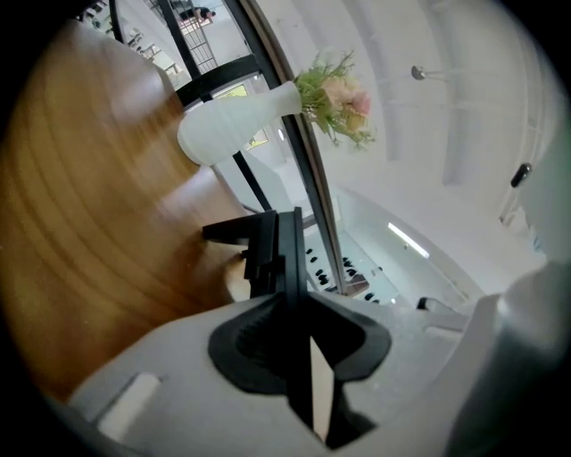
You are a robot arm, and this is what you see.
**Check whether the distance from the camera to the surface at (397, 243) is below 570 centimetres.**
Yes

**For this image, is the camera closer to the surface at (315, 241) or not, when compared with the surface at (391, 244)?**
No

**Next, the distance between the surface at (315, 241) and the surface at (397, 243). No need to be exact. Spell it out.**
Two hundred sixty-two centimetres

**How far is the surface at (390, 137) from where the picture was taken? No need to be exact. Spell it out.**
Two hundred fifty-eight centimetres

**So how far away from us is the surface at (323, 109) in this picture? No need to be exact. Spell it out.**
Seventeen centimetres

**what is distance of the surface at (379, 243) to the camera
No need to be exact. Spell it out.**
Three hundred sixty centimetres

